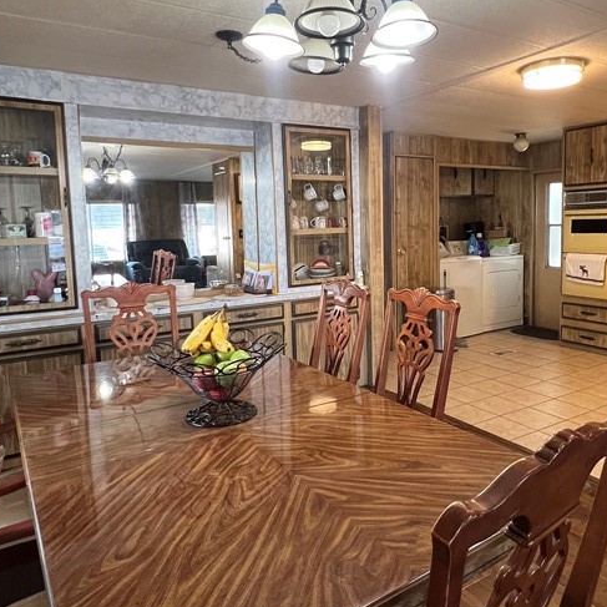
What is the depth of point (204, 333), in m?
1.819
